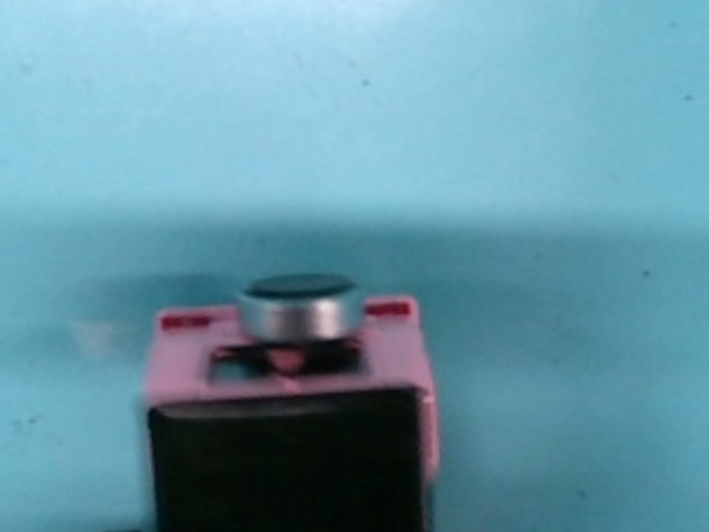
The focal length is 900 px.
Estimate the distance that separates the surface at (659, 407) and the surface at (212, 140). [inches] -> My estimate is 4.3 in.
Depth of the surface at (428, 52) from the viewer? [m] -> Around 0.175 m.
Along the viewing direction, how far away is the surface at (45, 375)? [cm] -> About 17.8 cm from the camera.
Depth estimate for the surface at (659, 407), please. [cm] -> I'd say 19.1 cm.
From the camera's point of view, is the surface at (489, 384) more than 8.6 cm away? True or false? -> true
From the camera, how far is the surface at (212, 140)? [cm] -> That's 17.4 cm.
